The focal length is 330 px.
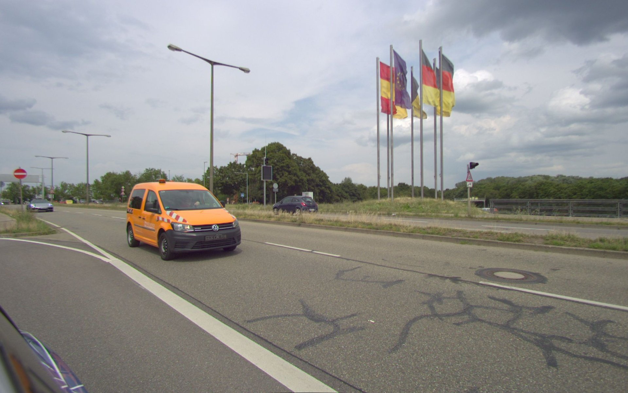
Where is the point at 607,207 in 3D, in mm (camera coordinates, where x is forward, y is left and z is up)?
(18949, -17347, -696)

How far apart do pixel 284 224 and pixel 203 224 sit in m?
6.35

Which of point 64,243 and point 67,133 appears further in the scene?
point 67,133

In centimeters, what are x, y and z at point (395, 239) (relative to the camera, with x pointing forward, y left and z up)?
(1002, -266, -130)

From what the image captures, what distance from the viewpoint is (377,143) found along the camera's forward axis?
143ft

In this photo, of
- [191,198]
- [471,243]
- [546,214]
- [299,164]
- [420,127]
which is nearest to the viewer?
[471,243]

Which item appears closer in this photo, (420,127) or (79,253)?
(79,253)

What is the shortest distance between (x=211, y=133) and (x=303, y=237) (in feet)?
43.6

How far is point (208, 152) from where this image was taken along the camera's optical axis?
2116 cm

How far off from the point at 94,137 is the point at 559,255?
54.2 meters

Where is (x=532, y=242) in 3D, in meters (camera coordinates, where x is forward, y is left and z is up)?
(7.78, -5.33, -1.08)

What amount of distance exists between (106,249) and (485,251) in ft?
33.5

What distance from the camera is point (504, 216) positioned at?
70.6ft

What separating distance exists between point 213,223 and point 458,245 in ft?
21.2

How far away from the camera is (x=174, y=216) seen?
8.22 meters

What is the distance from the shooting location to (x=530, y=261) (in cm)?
657

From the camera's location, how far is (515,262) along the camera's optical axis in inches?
258

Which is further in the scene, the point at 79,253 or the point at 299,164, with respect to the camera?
the point at 299,164

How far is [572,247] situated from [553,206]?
55.7ft

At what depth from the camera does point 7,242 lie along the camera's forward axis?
1150 centimetres

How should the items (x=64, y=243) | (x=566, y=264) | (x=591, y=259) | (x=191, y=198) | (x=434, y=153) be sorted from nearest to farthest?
(x=566, y=264) < (x=591, y=259) < (x=191, y=198) < (x=64, y=243) < (x=434, y=153)

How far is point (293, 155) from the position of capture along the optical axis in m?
73.0

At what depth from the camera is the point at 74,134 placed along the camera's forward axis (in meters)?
45.0
